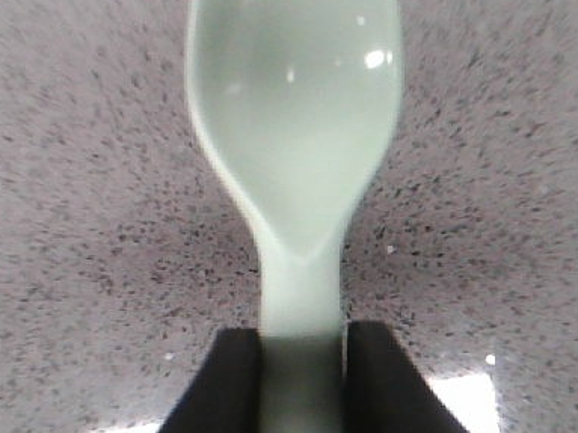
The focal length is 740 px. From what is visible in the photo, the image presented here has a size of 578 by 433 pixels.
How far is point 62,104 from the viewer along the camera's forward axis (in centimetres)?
30.2

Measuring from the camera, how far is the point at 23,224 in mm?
299

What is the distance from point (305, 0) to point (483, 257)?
20.5cm

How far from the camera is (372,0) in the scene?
0.108 metres

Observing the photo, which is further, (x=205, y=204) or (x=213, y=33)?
(x=205, y=204)

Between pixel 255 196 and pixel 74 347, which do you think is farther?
pixel 74 347

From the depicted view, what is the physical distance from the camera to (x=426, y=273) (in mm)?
293

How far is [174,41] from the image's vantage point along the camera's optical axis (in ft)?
0.991

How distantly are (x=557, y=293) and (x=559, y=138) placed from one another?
6.1 cm

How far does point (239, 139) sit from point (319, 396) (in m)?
0.040

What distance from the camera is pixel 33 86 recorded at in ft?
0.993

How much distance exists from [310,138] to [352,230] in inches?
7.36

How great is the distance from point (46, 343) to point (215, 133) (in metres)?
0.206

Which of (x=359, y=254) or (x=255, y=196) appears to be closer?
(x=255, y=196)

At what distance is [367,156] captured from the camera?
0.110 metres

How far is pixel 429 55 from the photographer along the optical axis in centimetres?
29.8

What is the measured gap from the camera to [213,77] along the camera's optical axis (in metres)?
0.122

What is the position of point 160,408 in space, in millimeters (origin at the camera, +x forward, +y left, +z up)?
(293, 49, -74)

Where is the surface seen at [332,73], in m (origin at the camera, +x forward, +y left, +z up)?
(0.108, -0.006, 0.021)

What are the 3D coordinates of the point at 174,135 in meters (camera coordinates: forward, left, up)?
(0.299, 0.046, 0.033)

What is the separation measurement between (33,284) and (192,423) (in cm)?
22.8
